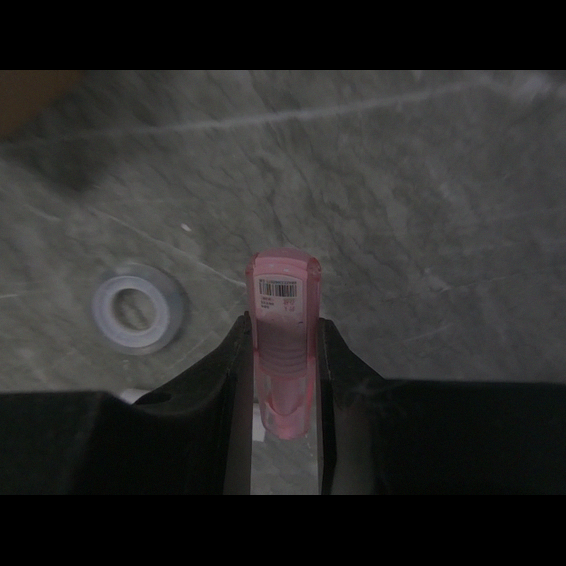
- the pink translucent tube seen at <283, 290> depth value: 5.1 inches
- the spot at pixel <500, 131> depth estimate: 7.1 inches
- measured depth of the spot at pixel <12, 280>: 8.5 inches
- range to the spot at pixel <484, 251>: 7.7 inches
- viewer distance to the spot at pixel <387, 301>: 8.1 inches
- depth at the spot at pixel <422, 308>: 8.1 inches
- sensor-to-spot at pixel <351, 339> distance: 8.4 inches
